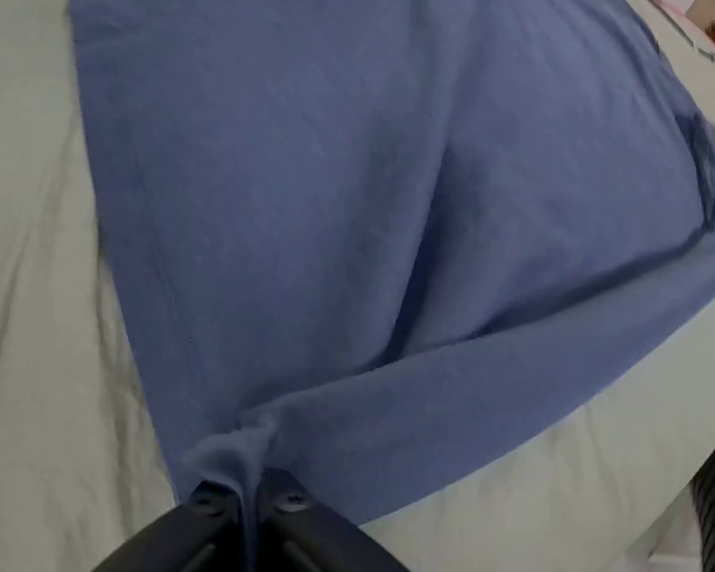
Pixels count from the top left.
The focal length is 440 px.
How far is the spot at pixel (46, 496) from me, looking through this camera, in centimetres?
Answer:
10.9 cm
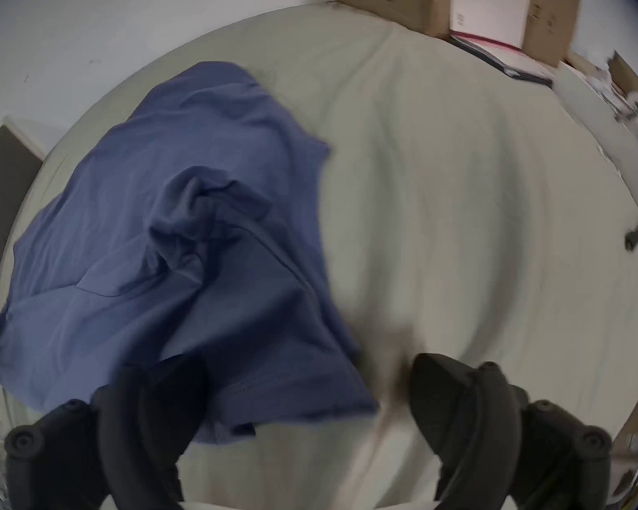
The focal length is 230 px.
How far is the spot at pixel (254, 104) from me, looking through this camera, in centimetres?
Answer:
17.8 cm
